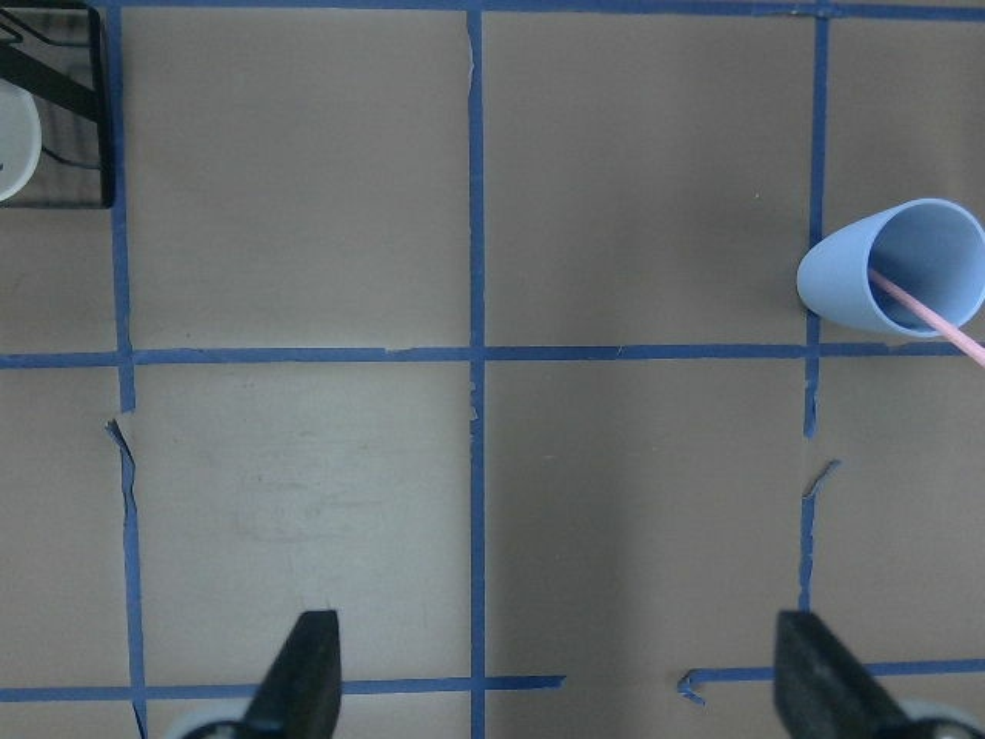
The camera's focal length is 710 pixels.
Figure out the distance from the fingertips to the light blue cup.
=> 41.2 cm
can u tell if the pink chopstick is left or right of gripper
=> Right
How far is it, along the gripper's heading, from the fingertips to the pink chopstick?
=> 29.7 cm
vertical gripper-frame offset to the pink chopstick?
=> Up: 7.0 cm
